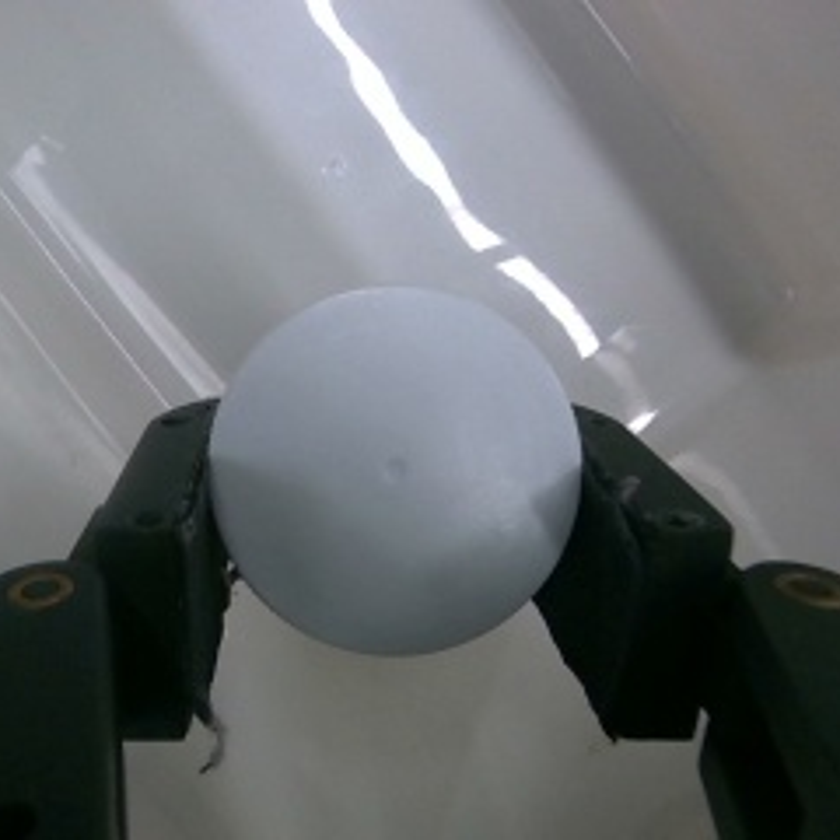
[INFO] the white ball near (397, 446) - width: 4 cm.
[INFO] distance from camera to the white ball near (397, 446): 9 cm.
